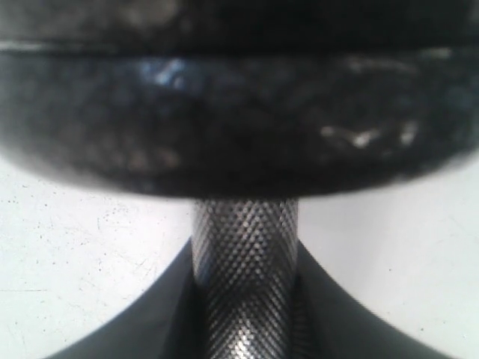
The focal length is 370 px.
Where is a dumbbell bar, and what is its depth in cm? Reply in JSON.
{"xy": [245, 250], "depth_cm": 8.0}
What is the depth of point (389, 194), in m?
0.160
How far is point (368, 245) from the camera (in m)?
0.162
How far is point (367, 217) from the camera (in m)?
0.161
